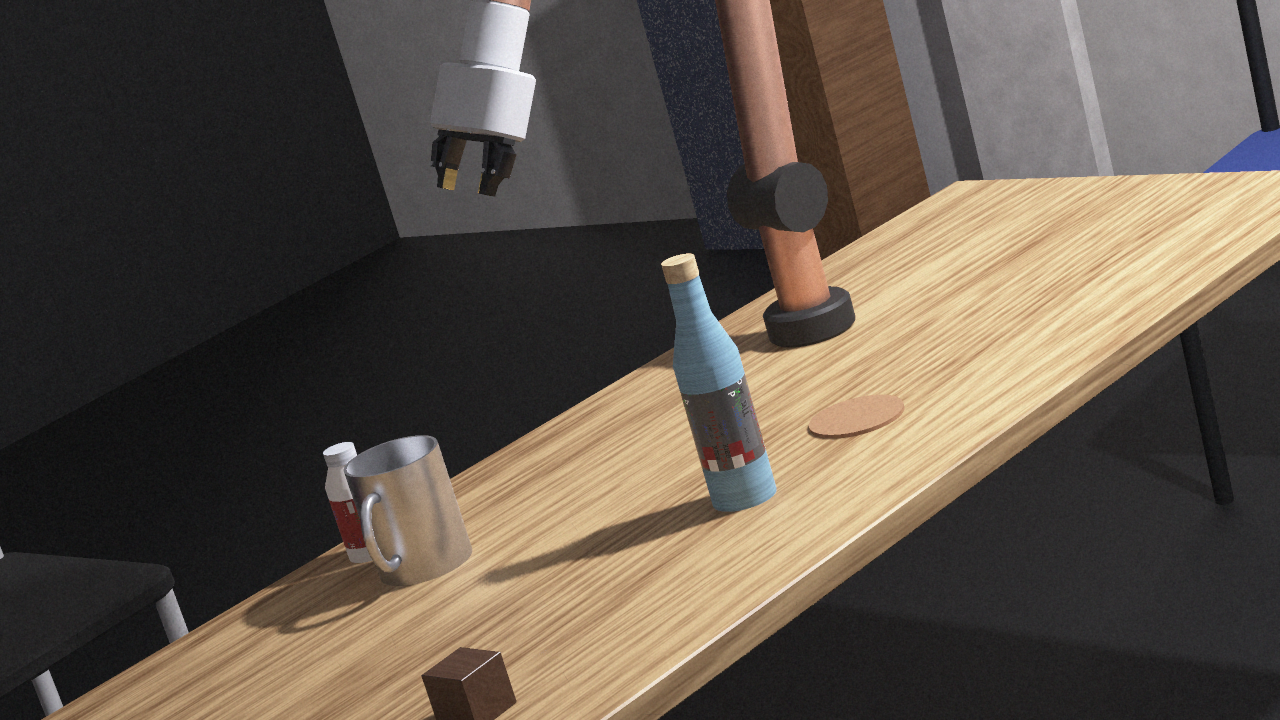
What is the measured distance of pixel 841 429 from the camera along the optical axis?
2106mm

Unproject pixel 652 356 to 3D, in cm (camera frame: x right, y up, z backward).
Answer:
(2.7, 0.8, -482.2)

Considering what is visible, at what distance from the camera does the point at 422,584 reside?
2.038m

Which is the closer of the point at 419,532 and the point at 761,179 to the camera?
the point at 419,532

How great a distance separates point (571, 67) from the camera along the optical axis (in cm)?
590.7

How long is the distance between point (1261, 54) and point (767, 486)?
5.796ft

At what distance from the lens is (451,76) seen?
2140 mm

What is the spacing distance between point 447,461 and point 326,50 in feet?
7.273

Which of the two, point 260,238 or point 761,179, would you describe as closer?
point 761,179

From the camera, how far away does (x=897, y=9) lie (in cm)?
520.3

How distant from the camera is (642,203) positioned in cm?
594.9

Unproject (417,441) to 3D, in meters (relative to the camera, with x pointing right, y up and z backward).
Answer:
(-0.208, -0.076, -2.087)

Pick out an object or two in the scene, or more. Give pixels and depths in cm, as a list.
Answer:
- mug (408,510): 202.2 cm
- cube (469,686): 170.9 cm

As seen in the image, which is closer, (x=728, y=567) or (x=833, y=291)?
(x=728, y=567)

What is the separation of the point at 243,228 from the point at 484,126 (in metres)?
4.179

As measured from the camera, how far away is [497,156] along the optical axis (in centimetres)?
210.3

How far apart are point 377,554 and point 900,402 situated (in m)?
0.519

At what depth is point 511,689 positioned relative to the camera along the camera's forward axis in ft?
5.718
